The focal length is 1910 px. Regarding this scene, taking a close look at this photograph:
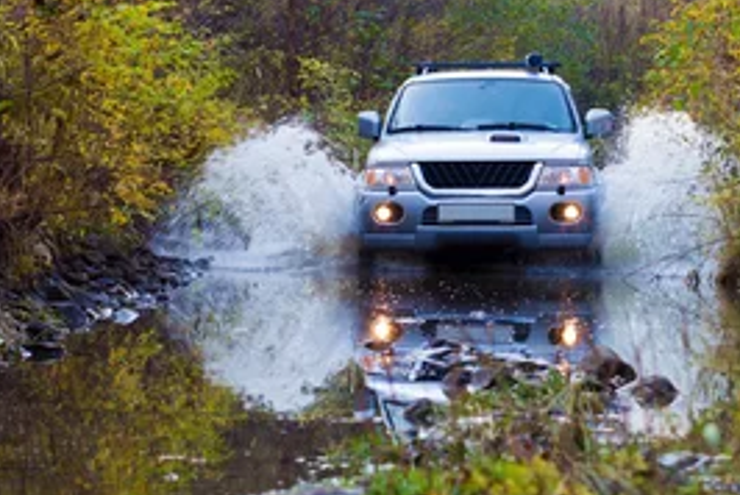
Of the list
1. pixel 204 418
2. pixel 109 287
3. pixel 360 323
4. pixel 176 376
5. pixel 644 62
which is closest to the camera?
pixel 204 418

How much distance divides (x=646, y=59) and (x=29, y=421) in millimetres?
32187

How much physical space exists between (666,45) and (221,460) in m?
10.6

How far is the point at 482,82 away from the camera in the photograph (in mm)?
17577

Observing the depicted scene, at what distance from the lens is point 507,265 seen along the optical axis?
18245mm

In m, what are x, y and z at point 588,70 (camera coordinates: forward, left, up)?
(40.65, -4.69, 3.79)

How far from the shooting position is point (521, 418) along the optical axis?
649 centimetres

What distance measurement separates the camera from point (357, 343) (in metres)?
11.3

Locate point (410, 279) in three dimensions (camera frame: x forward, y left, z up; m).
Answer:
(17.02, -0.36, -0.28)

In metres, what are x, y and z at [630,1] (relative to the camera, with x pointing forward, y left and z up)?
(40.92, -5.63, 5.33)

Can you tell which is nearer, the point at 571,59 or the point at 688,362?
the point at 688,362

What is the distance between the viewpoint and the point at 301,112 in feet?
86.3

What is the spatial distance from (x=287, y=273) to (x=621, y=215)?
3.28 m

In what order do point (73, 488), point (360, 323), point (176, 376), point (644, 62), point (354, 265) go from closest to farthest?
point (73, 488) < point (176, 376) < point (360, 323) < point (354, 265) < point (644, 62)

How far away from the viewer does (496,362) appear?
9.25 meters

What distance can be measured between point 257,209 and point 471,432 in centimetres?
1417

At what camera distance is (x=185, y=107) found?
14805 mm

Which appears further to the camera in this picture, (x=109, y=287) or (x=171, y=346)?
(x=109, y=287)

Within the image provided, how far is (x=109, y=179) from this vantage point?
13.6 meters

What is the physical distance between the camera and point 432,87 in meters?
17.6

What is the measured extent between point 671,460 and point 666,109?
1534 centimetres

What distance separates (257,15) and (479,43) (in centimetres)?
872

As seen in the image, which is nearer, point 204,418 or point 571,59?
point 204,418
